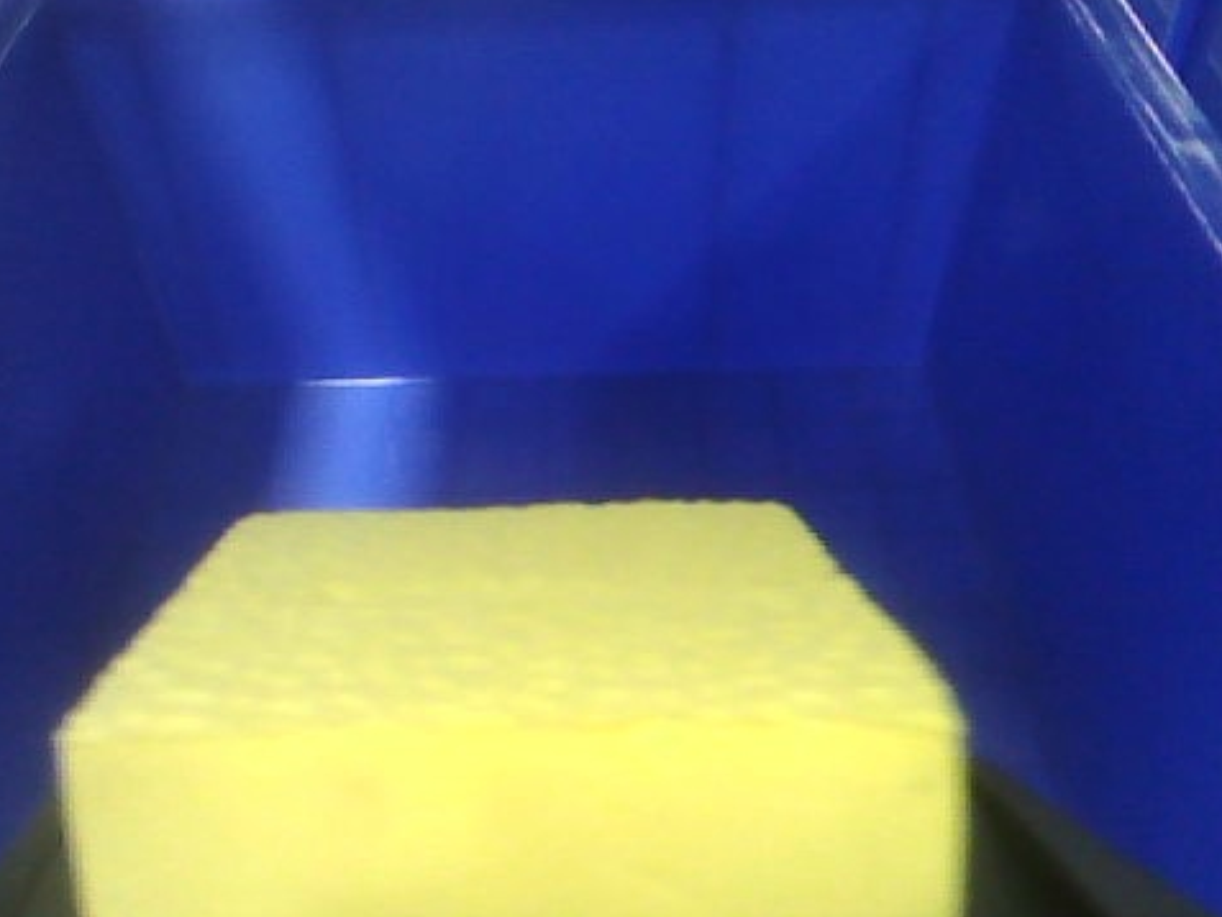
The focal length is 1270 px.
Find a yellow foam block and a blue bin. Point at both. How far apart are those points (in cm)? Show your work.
Yellow foam block: pixel (513, 805), depth ≈ 7.6 cm
Blue bin: pixel (534, 219), depth ≈ 48.4 cm
Difference in the image plane ≈ 12.9 cm
Depth difference = 48.4 - 7.6 = 40.8 cm
Total distance = sqrt(difference in the image plane^2 + depth difference^2) = sqrt(12.9^2 + 40.8^2) = 42.8 cm
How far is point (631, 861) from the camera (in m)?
0.077
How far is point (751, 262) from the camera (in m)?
0.495
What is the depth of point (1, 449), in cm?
37.7
